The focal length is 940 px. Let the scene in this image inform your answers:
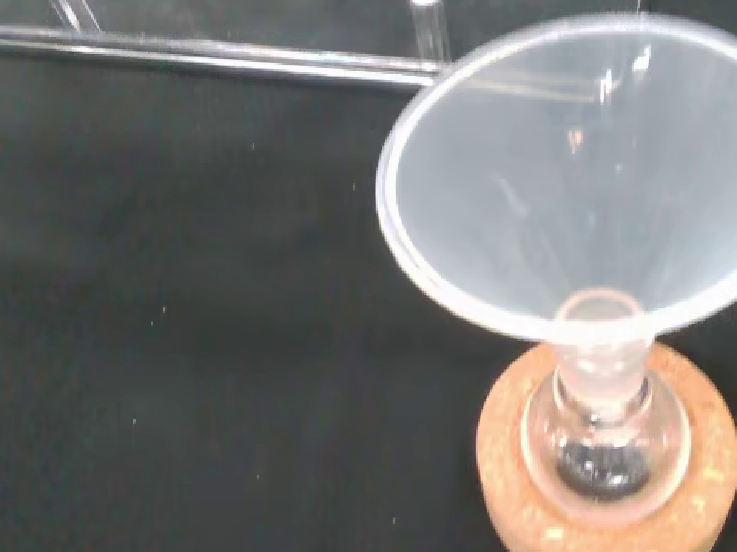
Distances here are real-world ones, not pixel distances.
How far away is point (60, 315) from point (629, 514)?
9.22 inches

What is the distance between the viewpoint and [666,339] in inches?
13.22

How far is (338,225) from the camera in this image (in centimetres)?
38.8

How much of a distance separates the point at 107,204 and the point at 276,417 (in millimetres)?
136

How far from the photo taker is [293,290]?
374 millimetres

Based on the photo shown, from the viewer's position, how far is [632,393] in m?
0.256

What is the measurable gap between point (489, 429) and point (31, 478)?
168 mm

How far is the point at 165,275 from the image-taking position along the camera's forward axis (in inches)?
15.29

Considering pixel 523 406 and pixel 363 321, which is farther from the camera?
pixel 363 321

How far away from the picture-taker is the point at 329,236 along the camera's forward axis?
15.18 inches

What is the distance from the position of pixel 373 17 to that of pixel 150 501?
248 mm

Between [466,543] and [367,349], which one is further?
[367,349]

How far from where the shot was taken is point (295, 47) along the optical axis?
17.69 inches

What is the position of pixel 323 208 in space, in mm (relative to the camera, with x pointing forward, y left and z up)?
(394, 19, 28)

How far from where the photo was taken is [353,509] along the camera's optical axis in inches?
12.60

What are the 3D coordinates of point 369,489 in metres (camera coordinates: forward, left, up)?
(0.323, 0.000, -0.073)

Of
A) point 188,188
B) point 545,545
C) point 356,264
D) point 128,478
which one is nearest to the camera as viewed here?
point 545,545

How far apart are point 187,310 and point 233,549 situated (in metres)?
0.100

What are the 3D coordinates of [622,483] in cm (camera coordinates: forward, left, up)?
(27.9, -7.5, -6.1)

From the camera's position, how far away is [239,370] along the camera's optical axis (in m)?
0.358

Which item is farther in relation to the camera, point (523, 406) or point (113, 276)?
point (113, 276)

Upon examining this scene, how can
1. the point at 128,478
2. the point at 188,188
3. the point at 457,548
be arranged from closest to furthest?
the point at 457,548 → the point at 128,478 → the point at 188,188

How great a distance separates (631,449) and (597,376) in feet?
0.131
